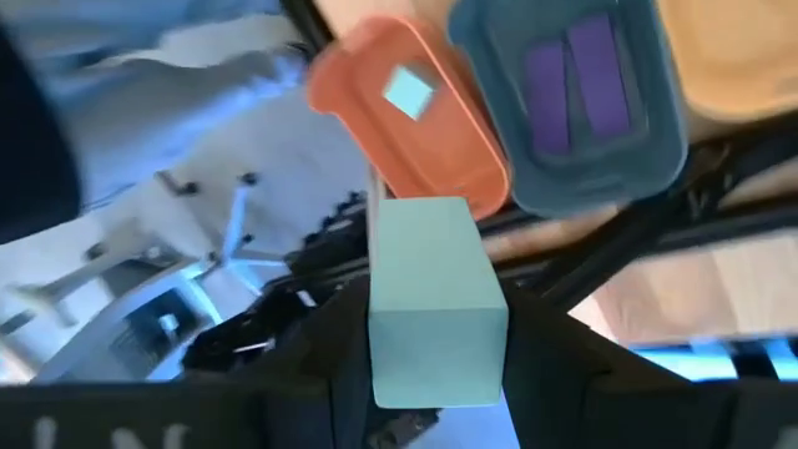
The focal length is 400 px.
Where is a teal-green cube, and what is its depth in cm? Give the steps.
Position in the image: (412, 86)
Edge pixels: (391, 75), (429, 102)
Size in the image = sqrt((429 - 391)^2 + (102 - 75)^2) = 47 px
Actual size ≈ 3.3 cm
Distance = focal length * actual size / size in the image = 400 * 3.3 / 47 = 28.1 cm
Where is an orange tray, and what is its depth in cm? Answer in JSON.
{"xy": [437, 156], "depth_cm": 34.5}
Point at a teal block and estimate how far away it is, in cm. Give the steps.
Position in the image: (439, 313)
Edge pixels: (370, 305), (504, 300)
Size in the image = sqrt((504 - 370)^2 + (305 - 300)^2) = 134 px
Actual size ≈ 2.8 cm
Distance = focal length * actual size / size in the image = 400 * 2.8 / 134 = 8.4 cm
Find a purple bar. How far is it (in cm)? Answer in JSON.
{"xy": [591, 39], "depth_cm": 24.9}
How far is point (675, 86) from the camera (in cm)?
23.0
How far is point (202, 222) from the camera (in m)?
1.904
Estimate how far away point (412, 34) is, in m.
0.300
